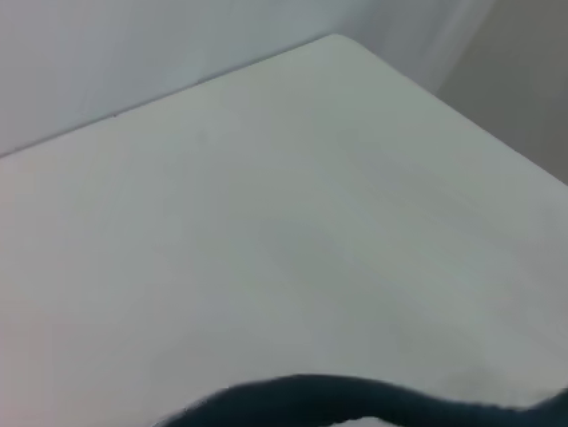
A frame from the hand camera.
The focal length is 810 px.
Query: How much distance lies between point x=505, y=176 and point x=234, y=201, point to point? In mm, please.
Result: About 322 mm apart.
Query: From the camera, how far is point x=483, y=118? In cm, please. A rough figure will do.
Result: The camera is 163 cm from point x=483, y=118.
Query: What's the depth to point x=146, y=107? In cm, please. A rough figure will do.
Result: Its depth is about 60 cm.
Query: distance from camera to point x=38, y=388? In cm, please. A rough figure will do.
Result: The depth is 38 cm.
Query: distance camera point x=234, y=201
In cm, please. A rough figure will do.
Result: I'd estimate 56 cm.
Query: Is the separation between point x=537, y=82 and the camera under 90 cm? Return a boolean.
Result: false
